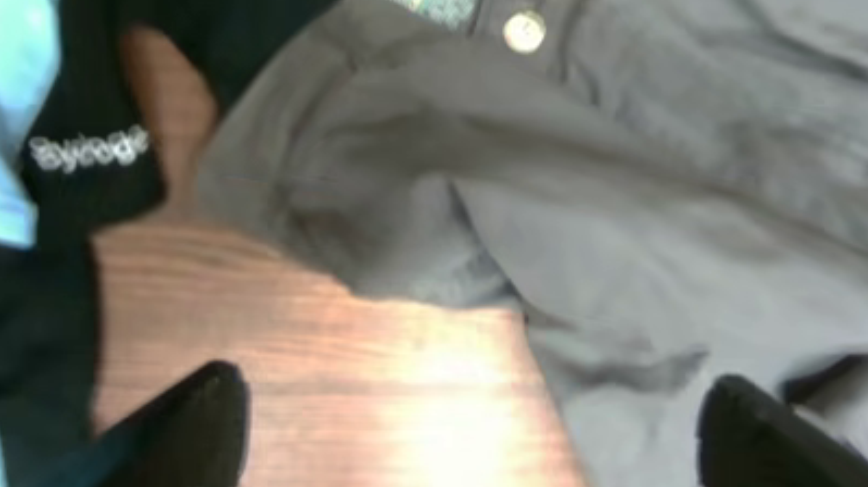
Prompt: In this picture, the pale button is left of the gripper or right?
Response: Right.

Prompt: what's the forward distance to the pale button from the fingertips along the tool axis
[cm]
Response: 22.6 cm.

